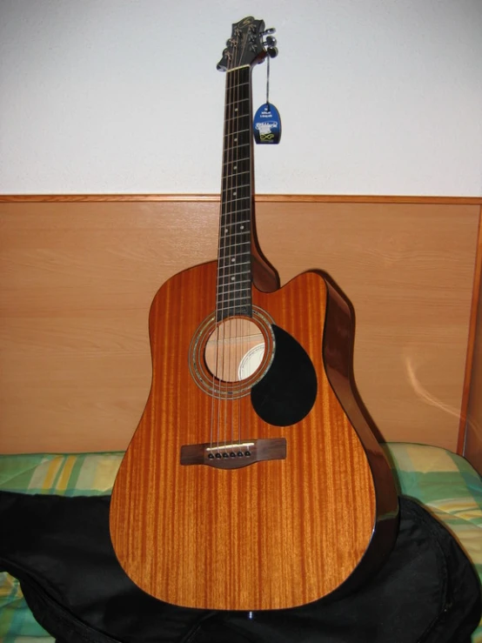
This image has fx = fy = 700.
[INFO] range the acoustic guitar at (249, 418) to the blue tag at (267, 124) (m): 0.66
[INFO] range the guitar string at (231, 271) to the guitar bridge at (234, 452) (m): 0.31
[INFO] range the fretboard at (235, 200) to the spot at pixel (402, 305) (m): 0.51
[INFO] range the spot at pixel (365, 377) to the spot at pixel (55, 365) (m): 0.70
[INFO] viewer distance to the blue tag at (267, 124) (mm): 1456
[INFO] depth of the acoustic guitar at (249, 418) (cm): 110
